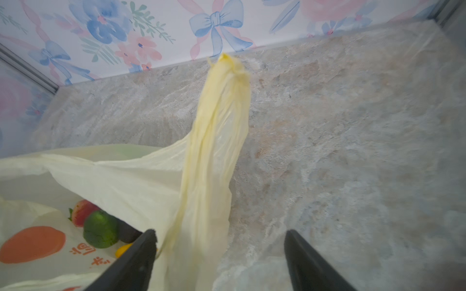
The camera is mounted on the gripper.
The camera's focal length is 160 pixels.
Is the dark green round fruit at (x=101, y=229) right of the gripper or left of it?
left
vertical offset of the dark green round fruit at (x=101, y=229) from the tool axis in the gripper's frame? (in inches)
6 down
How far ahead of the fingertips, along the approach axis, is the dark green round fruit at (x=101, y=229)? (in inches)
5
